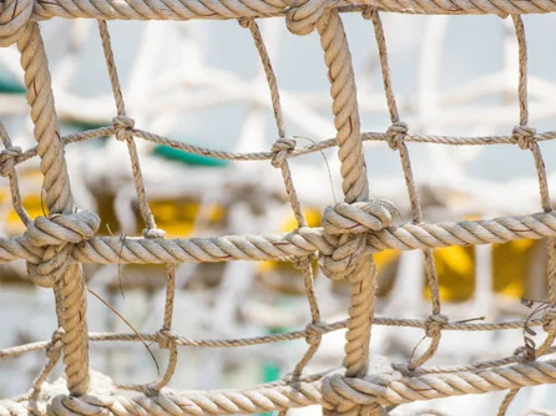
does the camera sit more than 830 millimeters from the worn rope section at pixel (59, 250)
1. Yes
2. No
1
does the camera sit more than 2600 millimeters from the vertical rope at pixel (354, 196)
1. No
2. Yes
1
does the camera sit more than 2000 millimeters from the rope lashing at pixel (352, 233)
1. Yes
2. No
2
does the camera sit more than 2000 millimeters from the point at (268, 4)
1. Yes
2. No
2
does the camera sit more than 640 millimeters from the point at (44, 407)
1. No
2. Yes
2
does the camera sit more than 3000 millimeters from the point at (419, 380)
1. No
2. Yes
1
